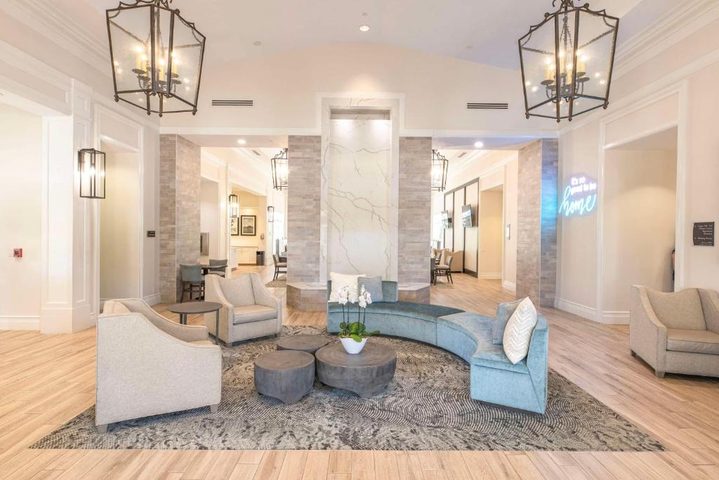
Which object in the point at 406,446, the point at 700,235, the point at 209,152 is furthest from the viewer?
the point at 209,152

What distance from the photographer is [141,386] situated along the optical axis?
2.62m

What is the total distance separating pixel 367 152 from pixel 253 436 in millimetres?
5634

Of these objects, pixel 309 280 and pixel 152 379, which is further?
pixel 309 280

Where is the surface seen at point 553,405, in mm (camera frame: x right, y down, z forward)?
(1657, 1408, 3076)

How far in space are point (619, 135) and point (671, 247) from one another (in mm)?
2058

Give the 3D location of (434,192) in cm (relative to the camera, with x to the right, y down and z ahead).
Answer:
(352, -223, 1681)

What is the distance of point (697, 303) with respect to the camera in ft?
13.2

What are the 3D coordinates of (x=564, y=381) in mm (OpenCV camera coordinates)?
(2037, 1400, 3576)

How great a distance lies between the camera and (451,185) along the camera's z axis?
14.7 meters

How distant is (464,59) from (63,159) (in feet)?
22.3

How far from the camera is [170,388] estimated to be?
2701mm

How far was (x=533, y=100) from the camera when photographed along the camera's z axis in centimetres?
353

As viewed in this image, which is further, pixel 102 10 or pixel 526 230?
pixel 526 230

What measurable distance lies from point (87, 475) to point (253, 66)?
268 inches

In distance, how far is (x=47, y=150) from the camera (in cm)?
488

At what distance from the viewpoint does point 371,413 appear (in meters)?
2.90

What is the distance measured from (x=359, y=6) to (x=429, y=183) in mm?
3181

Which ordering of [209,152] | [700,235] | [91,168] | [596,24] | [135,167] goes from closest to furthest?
1. [596,24]
2. [700,235]
3. [91,168]
4. [135,167]
5. [209,152]

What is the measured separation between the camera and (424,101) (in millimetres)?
7043

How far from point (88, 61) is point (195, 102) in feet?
10.3

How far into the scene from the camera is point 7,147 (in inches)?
200
